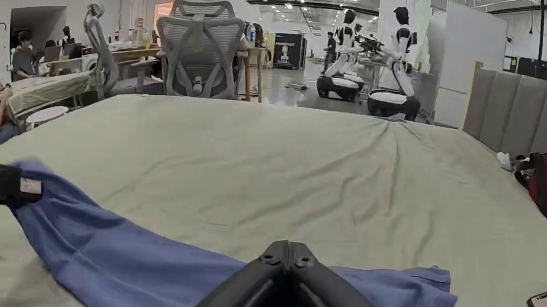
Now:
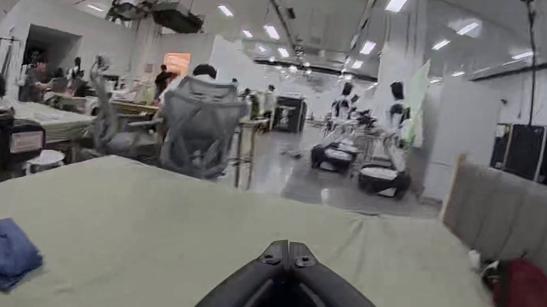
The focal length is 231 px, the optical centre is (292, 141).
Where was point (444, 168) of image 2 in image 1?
[454, 93]
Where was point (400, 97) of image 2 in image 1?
[405, 22]
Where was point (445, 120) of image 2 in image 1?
[452, 46]
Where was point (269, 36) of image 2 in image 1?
out of view
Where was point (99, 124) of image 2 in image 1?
[100, 74]
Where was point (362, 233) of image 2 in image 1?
[390, 133]
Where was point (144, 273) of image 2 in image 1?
[168, 177]
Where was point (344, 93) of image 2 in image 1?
[346, 21]
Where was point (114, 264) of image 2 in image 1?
[132, 175]
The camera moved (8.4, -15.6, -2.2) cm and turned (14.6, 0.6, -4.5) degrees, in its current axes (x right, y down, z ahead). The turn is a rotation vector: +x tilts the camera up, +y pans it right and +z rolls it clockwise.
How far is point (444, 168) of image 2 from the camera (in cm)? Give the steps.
Same point in image 1: (454, 93)
Lens distortion: too large to triangulate
Depth by eye ≈ 272.4 cm
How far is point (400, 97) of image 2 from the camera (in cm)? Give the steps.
Same point in image 1: (405, 22)
Lens distortion: too large to triangulate
Depth by eye ≈ 289.4 cm
